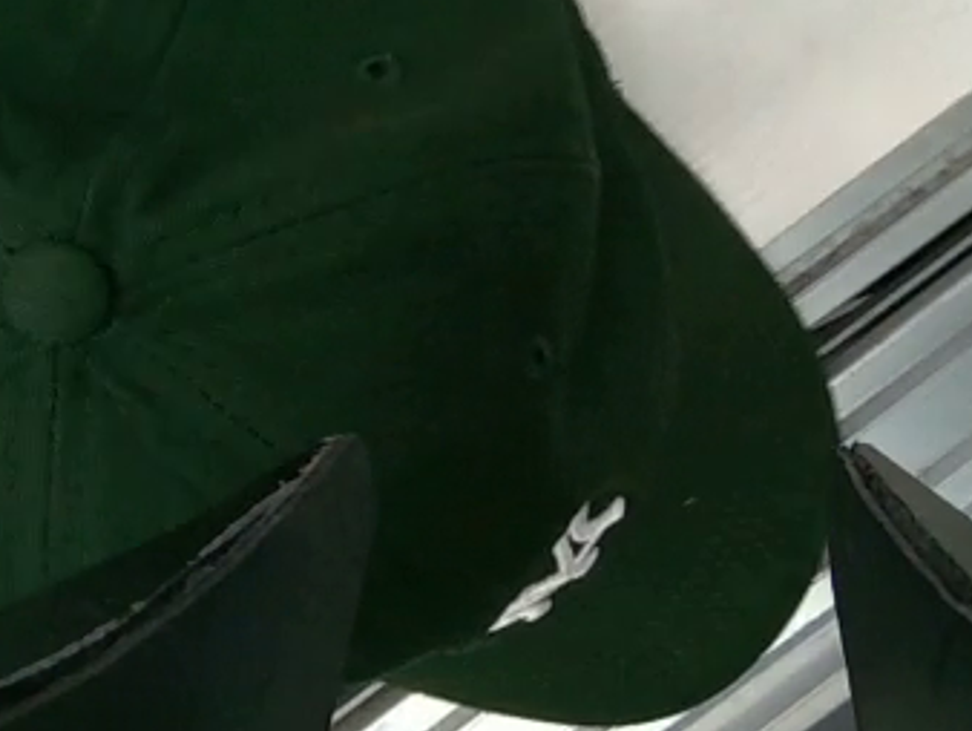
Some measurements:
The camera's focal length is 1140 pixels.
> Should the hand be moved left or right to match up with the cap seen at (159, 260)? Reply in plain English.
Pretty sure it's left.
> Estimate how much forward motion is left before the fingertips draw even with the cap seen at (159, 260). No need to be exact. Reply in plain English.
3 cm in the pointing direction.
